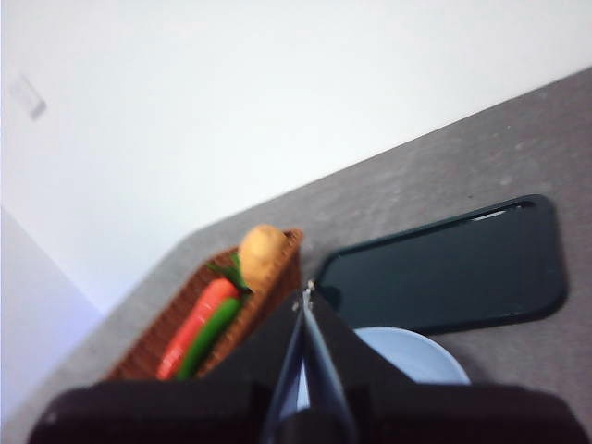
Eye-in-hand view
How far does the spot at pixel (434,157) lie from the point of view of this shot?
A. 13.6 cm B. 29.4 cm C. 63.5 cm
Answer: C.
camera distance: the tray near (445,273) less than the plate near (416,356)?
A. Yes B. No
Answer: B.
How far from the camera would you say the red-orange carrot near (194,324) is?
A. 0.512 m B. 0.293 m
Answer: A.
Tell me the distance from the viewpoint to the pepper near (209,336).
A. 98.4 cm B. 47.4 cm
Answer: B.
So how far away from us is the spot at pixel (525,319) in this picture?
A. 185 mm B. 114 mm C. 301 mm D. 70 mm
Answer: C.
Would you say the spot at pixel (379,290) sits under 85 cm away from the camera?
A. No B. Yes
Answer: B.
